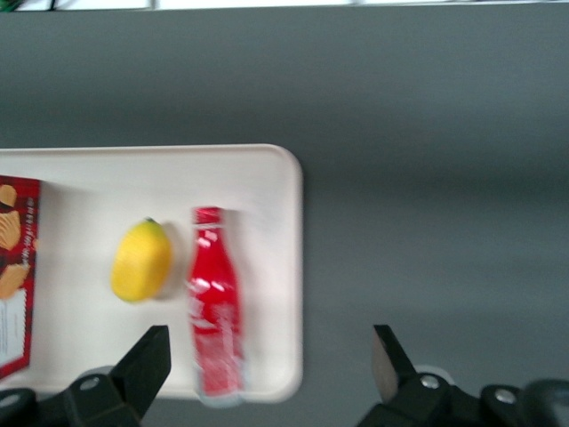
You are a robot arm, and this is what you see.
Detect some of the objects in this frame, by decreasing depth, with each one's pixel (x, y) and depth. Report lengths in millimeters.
white tray: [91, 197], 390 mm
red cookie box: [20, 197], 363 mm
red bottle: [212, 284], 332 mm

